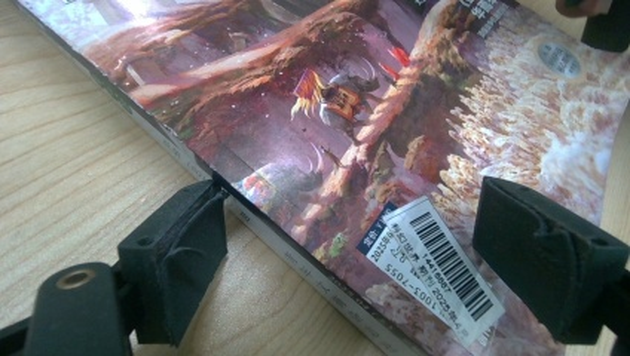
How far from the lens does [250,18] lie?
11.6 cm

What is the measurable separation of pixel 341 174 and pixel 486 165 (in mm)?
56

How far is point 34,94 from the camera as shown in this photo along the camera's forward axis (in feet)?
0.36

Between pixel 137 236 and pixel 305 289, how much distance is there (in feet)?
0.19

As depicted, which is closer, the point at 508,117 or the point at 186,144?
the point at 186,144

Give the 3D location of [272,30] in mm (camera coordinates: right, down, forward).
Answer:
(-15, -51, 112)

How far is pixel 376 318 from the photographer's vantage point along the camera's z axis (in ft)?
0.26

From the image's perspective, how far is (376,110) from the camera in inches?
4.17

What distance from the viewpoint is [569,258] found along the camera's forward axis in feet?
0.20

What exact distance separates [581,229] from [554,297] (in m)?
0.01

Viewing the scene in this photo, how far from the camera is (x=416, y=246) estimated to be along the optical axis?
8.8 cm

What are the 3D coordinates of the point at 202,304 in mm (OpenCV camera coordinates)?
(-33, 37, 94)

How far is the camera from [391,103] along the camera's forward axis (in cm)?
11.1

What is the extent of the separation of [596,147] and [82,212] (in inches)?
8.06

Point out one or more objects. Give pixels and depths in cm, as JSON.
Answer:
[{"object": "barcode label", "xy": [437, 267], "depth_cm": 8.7}, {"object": "magazine", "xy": [335, 111], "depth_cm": 10.1}]

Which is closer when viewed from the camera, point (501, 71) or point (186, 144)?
point (186, 144)

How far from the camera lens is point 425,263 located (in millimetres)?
87

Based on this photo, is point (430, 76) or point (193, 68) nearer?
point (193, 68)
